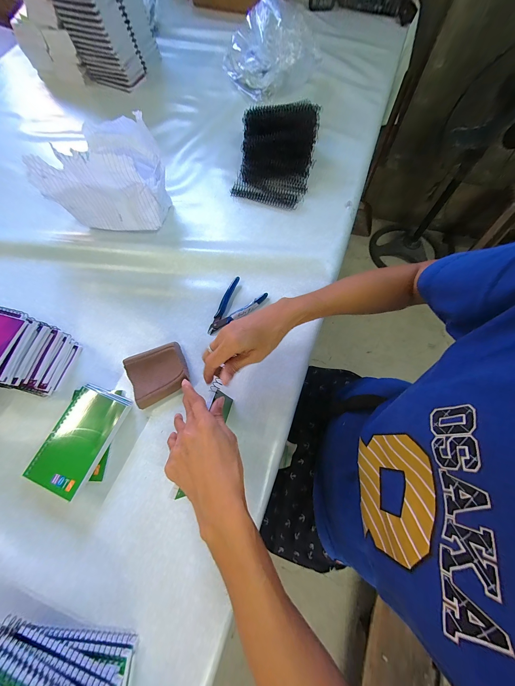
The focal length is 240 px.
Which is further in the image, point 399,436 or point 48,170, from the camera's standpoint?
point 48,170

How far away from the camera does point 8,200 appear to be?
57.7cm

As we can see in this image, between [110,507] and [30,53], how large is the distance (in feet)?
4.11

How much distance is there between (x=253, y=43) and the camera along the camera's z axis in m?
0.63

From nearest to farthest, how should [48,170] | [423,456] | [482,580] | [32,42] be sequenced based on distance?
[482,580]
[423,456]
[48,170]
[32,42]

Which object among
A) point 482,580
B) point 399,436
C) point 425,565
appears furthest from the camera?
point 399,436

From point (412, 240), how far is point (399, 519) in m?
1.68

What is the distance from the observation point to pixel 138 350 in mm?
418

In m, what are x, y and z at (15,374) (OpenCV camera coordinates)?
(-0.339, 0.044, 0.335)

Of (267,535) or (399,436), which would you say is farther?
(267,535)

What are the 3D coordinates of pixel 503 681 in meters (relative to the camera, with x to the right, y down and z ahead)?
(0.145, 0.200, 0.141)

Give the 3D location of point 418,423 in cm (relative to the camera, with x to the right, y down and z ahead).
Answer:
(16.5, 8.2, 24.6)

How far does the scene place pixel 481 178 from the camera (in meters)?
1.12

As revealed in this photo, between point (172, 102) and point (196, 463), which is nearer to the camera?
point (196, 463)

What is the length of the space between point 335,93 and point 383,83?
0.17 meters

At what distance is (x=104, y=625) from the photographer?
11.39 inches

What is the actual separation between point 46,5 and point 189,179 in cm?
61.2

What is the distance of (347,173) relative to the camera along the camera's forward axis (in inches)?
22.08

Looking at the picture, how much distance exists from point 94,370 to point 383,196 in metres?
1.81

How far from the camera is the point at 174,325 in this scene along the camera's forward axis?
434 mm

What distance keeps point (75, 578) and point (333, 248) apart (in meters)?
0.65

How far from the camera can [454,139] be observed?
90.6 centimetres

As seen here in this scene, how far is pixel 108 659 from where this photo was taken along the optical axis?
26.3 centimetres
